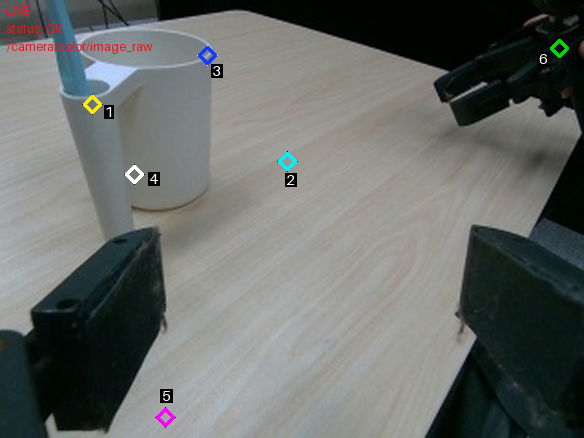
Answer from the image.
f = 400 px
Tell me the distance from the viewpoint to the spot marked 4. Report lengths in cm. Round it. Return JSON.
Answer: {"answer_cm": 24}
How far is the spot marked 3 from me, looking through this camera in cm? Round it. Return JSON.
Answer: {"answer_cm": 23}
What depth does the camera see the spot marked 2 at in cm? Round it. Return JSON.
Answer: {"answer_cm": 33}
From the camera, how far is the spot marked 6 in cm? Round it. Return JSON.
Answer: {"answer_cm": 30}
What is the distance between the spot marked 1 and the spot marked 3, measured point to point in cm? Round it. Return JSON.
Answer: {"answer_cm": 8}
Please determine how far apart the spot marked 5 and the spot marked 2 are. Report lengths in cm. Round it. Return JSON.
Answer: {"answer_cm": 22}
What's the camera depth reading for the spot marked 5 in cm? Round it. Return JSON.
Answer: {"answer_cm": 16}
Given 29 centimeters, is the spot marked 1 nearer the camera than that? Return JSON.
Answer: {"answer": true}
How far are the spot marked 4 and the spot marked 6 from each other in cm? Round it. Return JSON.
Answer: {"answer_cm": 32}
